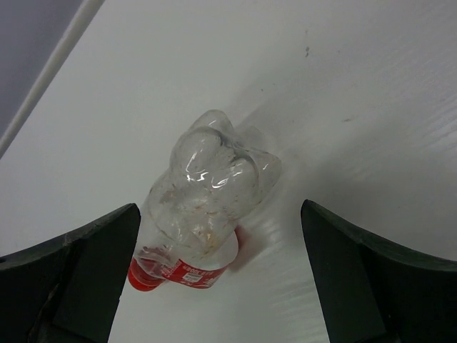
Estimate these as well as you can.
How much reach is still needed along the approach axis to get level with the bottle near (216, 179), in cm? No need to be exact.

Looks like 1 centimeter.

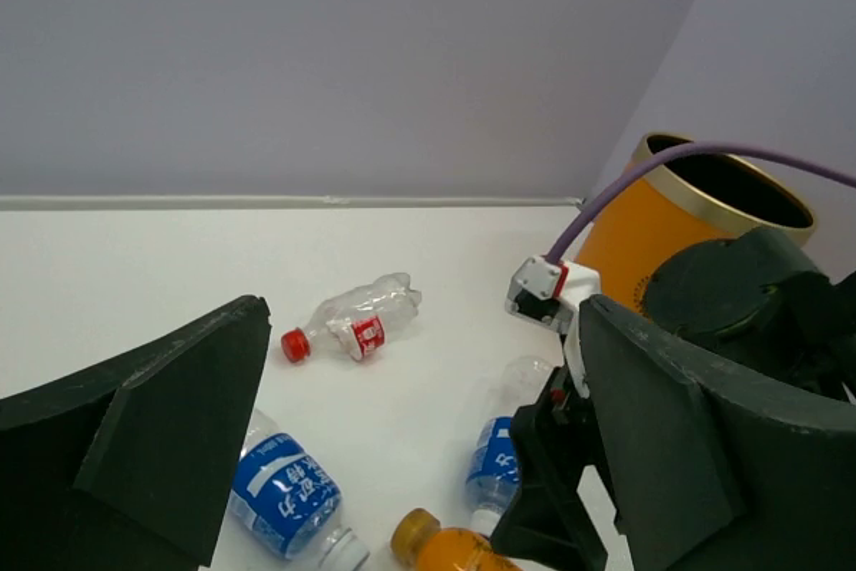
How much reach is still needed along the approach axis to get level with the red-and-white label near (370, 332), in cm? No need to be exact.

Looks like 21 centimeters.

